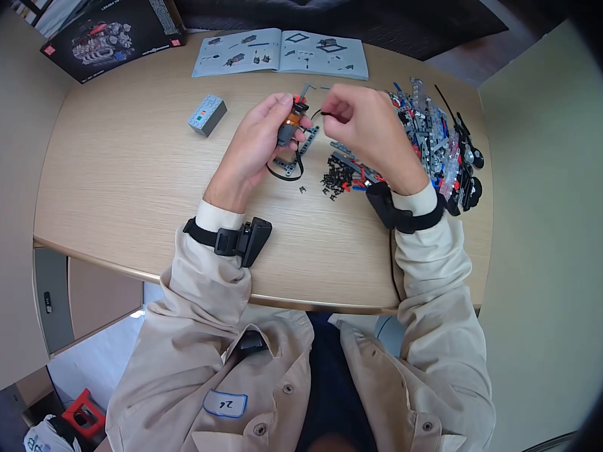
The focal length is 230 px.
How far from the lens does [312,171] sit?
369mm

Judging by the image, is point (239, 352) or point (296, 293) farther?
point (296, 293)

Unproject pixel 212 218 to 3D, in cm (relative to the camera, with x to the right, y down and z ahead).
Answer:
(-10.7, -0.9, 26.4)

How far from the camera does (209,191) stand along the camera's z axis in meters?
0.253

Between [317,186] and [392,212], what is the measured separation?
0.440 ft

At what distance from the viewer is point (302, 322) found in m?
0.398

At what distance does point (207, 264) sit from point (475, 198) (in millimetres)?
517

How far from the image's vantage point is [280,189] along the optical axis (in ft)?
1.206

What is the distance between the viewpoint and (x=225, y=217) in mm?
267

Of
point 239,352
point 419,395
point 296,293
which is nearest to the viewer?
point 419,395

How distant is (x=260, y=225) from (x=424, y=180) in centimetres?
21.4

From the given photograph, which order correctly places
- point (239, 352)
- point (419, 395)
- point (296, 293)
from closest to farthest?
point (419, 395), point (239, 352), point (296, 293)

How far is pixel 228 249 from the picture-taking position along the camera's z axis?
28.0cm

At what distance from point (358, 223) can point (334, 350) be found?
0.211 metres

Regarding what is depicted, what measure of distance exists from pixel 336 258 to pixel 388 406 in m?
0.242

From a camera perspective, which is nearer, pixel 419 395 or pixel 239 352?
pixel 419 395

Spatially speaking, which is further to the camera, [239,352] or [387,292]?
[387,292]

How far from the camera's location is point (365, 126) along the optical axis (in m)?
0.218

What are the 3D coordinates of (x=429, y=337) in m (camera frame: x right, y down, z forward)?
(0.175, 0.147, 0.250)

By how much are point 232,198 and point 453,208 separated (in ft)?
1.328

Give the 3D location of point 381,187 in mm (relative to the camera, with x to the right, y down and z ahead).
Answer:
(106, -51, 291)

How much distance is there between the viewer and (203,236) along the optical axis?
10.52 inches

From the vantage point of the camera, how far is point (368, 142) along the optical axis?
0.223 m
